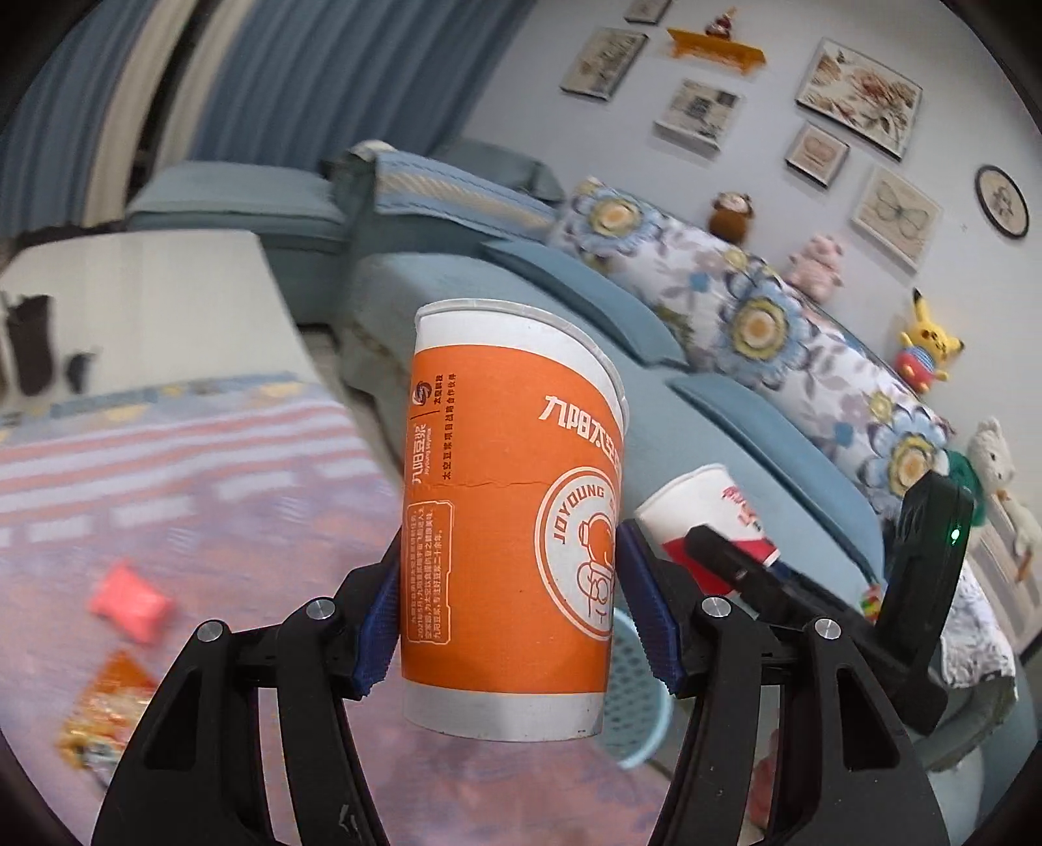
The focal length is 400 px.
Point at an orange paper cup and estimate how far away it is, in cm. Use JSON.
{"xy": [515, 427], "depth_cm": 9.5}
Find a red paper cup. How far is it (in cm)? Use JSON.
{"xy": [703, 498], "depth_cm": 20.1}
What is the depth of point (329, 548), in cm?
27.6
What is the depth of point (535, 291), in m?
1.004
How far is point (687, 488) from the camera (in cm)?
20.4
